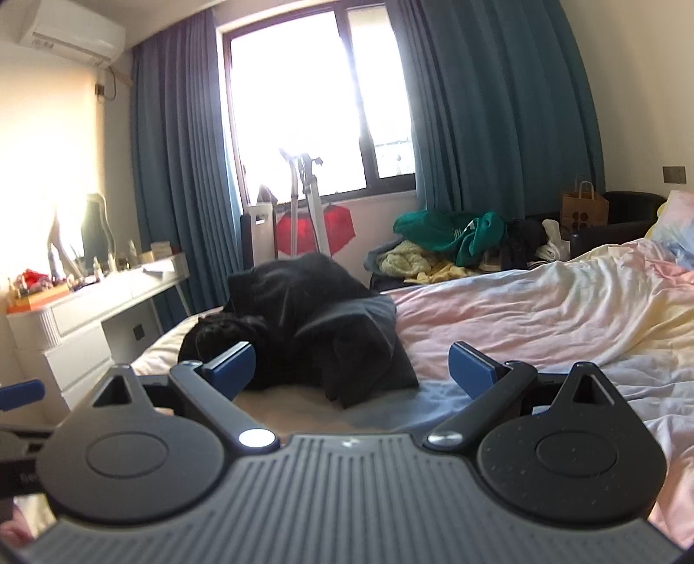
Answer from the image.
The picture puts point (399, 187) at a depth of 2.01 m.
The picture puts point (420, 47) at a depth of 1.59 m.
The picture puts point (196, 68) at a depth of 1.75 m.
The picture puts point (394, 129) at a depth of 1.98 m.
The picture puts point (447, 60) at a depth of 1.60 m.
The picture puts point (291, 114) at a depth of 2.02 m.
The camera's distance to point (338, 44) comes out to 1.86 m.
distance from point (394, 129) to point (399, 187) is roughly 0.40 m
